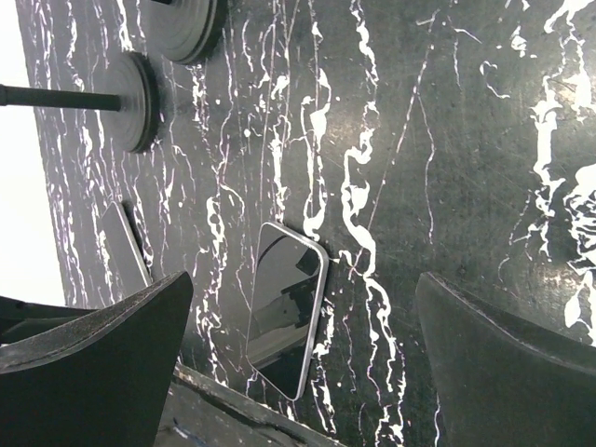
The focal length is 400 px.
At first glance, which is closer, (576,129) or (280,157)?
(576,129)

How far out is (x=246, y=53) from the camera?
1.087ft

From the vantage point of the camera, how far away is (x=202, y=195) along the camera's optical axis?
1.330 ft

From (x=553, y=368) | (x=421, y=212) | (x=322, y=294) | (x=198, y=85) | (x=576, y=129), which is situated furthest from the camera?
(x=198, y=85)

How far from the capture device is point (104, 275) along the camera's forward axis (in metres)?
0.63

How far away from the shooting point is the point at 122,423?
9.5 cm

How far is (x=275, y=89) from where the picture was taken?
1.030ft

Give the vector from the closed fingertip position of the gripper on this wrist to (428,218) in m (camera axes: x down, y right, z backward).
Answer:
(-0.025, 0.077, -0.092)

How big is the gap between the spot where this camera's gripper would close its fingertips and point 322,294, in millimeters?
167

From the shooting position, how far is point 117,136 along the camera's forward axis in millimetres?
476

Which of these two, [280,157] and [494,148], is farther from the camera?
[280,157]

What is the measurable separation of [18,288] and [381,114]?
2.723ft

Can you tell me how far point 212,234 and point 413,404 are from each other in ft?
0.78

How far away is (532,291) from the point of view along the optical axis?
0.676 feet

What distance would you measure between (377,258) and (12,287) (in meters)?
0.80

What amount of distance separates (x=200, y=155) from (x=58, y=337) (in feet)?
1.07

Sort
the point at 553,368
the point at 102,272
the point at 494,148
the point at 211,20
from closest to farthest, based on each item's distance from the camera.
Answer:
1. the point at 553,368
2. the point at 494,148
3. the point at 211,20
4. the point at 102,272

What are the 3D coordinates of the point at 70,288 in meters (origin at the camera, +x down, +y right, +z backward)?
(0.121, -0.425, -0.757)

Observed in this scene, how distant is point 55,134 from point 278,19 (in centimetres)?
55.1

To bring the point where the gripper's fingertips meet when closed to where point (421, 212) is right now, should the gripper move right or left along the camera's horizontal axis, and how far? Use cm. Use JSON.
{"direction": "right", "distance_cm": 7.3}

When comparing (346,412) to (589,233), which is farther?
(346,412)

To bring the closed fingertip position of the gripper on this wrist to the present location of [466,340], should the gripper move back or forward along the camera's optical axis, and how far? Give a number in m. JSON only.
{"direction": "back", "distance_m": 0.046}

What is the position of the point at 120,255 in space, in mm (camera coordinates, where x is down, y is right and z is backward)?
(44, -241, -552)

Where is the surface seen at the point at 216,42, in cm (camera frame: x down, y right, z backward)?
(-15.8, -7.1, -35.4)

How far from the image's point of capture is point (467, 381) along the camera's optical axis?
102 mm

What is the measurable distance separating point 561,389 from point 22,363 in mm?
89

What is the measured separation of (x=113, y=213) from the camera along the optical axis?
542 millimetres
